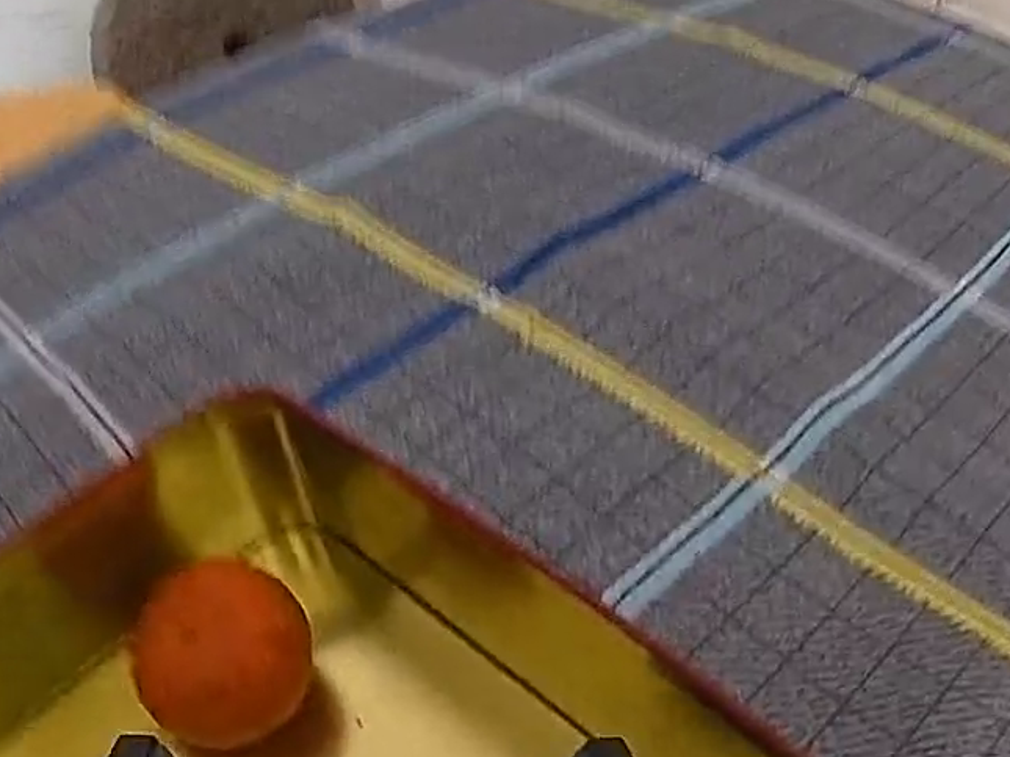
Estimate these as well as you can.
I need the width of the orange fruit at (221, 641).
3.5 cm
